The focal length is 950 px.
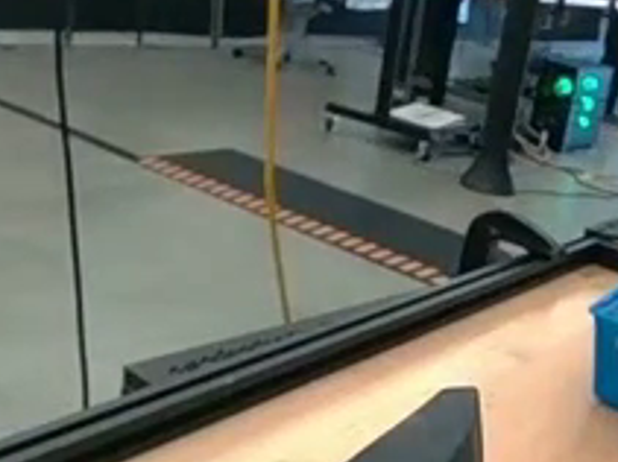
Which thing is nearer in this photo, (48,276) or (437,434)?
(437,434)

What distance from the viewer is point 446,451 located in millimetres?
86

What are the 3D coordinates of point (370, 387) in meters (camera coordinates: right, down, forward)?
(0.034, 0.086, 0.520)

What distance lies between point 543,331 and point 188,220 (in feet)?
9.096

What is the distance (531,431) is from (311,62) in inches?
223.22

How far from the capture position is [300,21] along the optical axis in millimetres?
6017

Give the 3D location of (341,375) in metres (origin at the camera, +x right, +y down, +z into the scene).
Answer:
(0.019, 0.080, 0.531)

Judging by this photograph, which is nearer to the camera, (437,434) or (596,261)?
(437,434)

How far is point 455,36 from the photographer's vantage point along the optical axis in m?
4.645

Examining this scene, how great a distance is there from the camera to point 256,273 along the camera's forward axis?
116.94 inches

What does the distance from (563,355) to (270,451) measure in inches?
8.89

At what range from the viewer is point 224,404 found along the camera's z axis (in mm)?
482

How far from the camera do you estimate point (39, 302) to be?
8.699ft

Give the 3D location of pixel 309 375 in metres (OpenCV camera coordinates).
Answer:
(0.002, 0.079, 0.527)

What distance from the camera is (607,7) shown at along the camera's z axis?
4990mm

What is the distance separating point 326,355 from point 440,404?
44.1cm

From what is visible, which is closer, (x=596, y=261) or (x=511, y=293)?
(x=511, y=293)

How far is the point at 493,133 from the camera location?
4.103 meters

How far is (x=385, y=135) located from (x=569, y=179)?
96.1 cm

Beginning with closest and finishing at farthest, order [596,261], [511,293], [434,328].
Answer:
1. [434,328]
2. [511,293]
3. [596,261]

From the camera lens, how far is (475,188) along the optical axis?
13.463 feet

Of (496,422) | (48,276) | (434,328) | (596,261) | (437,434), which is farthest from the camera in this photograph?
(48,276)

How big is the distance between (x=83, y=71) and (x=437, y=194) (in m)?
2.253
